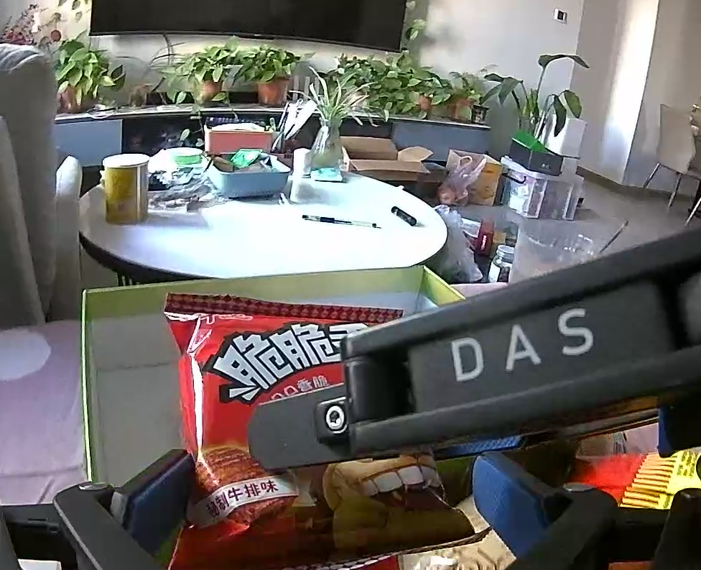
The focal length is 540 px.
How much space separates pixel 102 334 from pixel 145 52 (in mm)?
2247

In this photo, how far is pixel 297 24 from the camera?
94.30 inches

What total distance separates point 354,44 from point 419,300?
246.6cm

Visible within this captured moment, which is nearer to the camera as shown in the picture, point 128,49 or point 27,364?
point 27,364

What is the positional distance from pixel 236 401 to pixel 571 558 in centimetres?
9.6

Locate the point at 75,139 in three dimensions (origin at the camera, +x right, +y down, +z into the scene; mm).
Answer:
(-1127, -627, 1976)

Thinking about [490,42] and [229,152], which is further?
[490,42]

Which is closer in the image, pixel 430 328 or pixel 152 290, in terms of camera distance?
pixel 430 328

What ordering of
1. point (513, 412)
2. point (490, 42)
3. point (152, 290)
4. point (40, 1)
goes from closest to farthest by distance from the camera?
point (513, 412)
point (152, 290)
point (40, 1)
point (490, 42)

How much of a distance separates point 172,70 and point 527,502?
7.988 feet

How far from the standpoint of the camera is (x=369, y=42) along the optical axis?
8.531ft

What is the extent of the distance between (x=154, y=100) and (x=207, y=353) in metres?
2.35

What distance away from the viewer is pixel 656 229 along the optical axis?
10.889 ft

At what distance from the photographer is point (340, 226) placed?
3.225ft

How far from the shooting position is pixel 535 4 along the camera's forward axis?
9.650ft

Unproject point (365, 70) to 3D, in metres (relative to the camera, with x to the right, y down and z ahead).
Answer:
(0.078, -1.061, 2.522)

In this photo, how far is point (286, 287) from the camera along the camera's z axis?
1.246 feet

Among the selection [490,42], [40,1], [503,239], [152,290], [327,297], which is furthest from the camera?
[490,42]

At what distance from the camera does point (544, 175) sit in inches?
105.63

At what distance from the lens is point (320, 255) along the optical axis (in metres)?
0.85

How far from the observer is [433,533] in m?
0.13

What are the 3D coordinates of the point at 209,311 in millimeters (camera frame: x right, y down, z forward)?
(-44, 8, 165)

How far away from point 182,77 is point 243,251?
1.69 m
